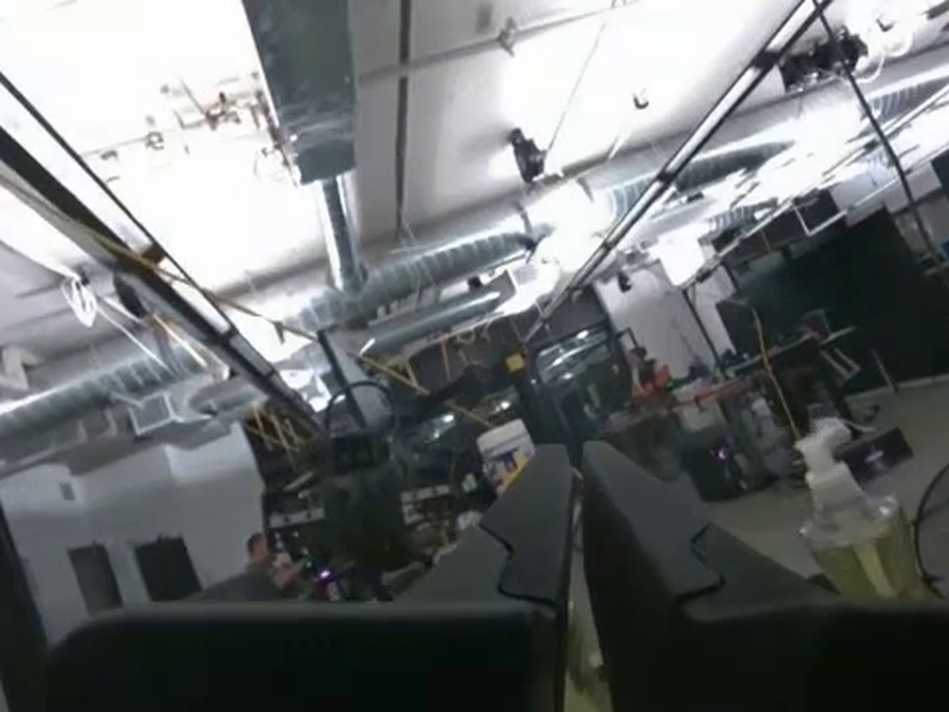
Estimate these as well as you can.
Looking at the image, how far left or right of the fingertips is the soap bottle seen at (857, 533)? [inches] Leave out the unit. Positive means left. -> -7.7
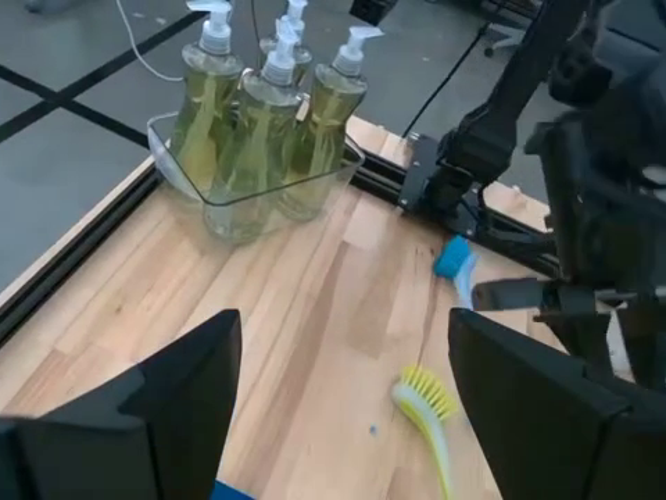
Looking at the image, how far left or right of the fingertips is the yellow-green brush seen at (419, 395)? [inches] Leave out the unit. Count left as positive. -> -4.1
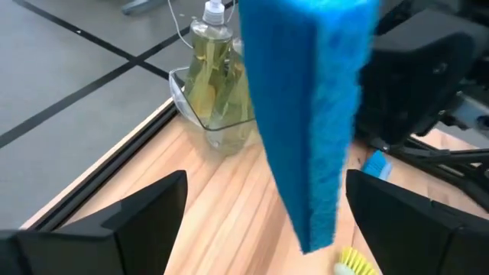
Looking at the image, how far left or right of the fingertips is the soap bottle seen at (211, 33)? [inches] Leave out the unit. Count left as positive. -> 2.4
